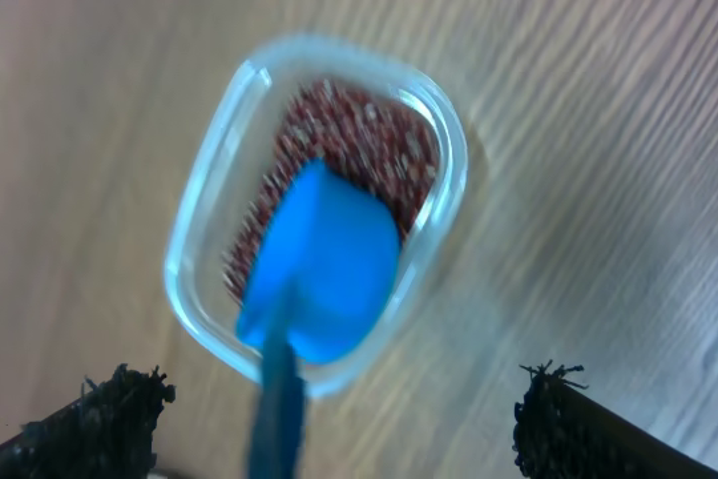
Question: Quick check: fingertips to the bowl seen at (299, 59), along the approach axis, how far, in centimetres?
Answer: 13.5 cm

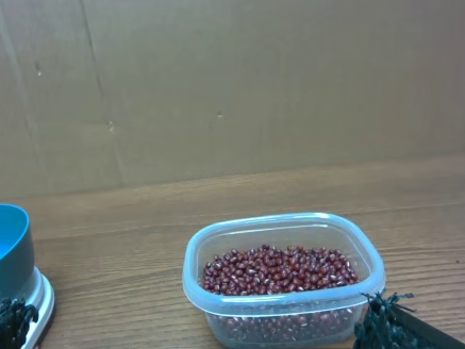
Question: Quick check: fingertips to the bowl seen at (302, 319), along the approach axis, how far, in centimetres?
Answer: 12.0 cm

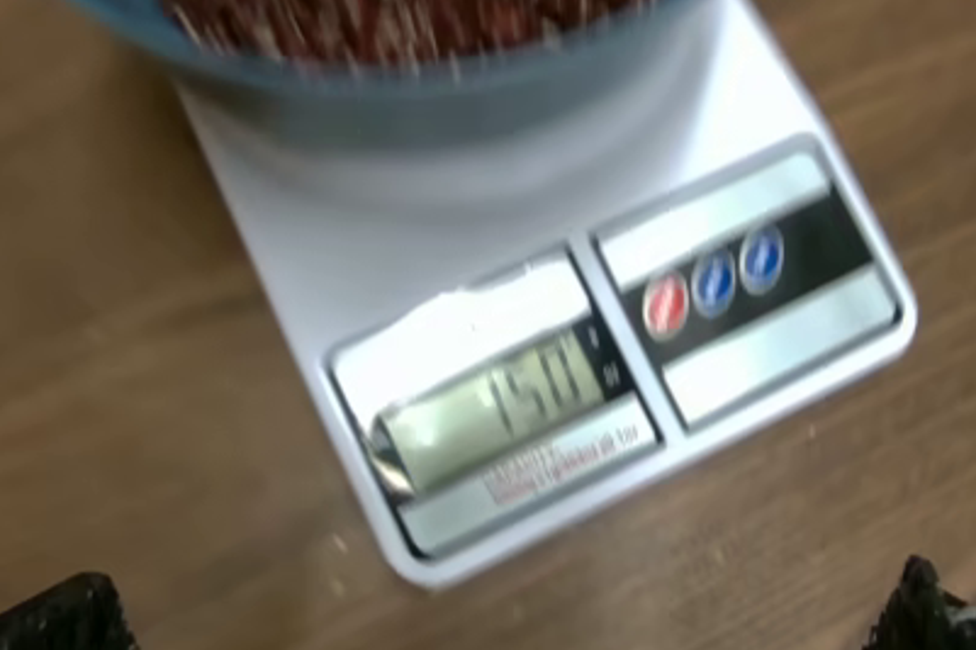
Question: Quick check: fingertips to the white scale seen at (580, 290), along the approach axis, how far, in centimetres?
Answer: 11.5 cm

